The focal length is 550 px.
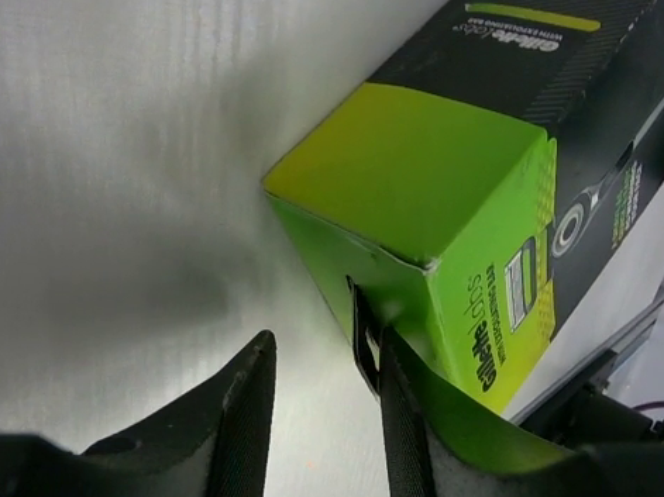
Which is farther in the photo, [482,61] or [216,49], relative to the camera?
[482,61]

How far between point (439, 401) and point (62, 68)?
0.288 feet

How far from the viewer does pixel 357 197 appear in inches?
4.89

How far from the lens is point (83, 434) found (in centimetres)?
12.9

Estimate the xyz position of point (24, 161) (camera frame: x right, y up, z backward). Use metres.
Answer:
(-0.055, 0.016, -0.099)

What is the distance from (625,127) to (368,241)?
0.303 feet

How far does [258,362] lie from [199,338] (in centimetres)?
3.3

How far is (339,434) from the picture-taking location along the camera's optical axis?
218 millimetres

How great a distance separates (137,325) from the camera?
0.425 feet

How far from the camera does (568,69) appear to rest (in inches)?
5.19

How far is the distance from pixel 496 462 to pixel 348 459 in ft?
0.596

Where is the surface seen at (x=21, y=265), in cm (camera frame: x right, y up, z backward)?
(-6.0, -0.3, -10.5)

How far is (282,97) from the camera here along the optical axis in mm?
136

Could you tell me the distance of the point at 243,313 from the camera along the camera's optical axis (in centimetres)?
15.4

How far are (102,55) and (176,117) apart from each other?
20 millimetres

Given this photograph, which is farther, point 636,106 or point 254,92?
point 636,106

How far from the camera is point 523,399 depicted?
0.398 metres

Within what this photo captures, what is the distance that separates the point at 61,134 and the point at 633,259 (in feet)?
1.630

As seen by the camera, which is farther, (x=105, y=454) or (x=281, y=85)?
(x=281, y=85)

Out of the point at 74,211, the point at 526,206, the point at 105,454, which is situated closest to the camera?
the point at 105,454

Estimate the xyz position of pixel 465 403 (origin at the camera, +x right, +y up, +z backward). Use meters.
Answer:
(0.023, -0.026, -0.092)

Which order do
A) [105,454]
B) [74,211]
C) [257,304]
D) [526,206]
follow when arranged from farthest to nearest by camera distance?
[257,304]
[526,206]
[74,211]
[105,454]

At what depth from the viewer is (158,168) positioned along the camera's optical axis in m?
0.119
